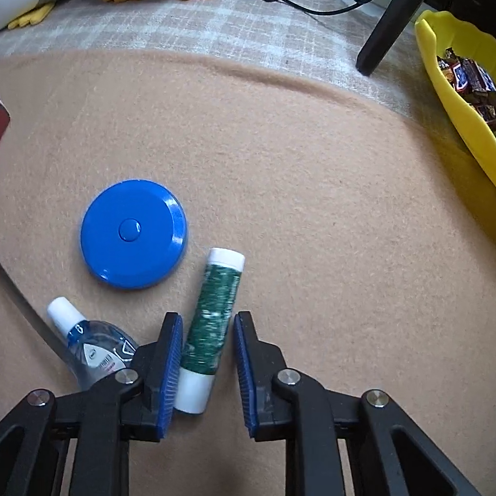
- Suppose the robot picks up the blue disc, then the green tube. Which way does its hand move between the picks, left or right?
= right
- Switching this landscape shot to portrait by rotating it 90 degrees to the right, is the blue disc above or below the green tube?
= above
